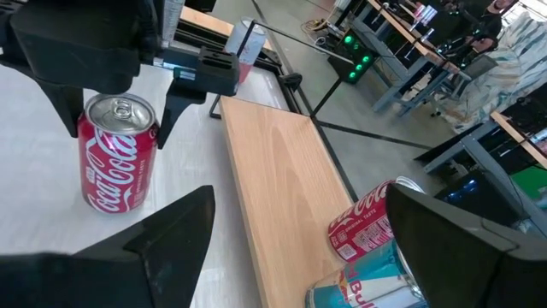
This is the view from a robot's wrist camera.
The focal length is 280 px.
1. Compute the depth of the red can at <117, 154> in camera coordinates. Write numbers in words.
Twenty-three centimetres
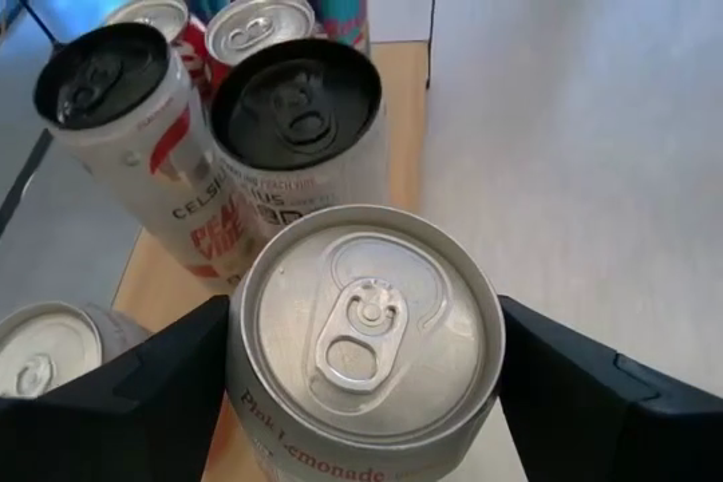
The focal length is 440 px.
2. Compute the depth of the silver-topped can at <35, 368> in camera coordinates. Write numbers in words.
Fifteen centimetres
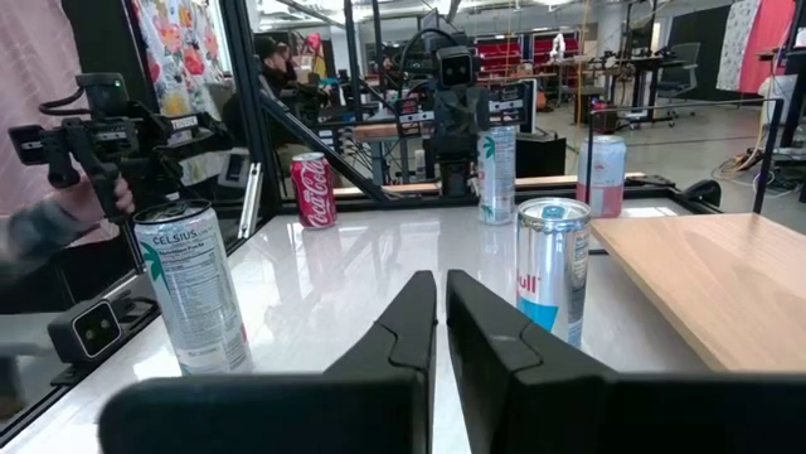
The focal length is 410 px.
3. Compute the depth of the blue can in camera coordinates. Write numbers in words.
Twenty-nine centimetres
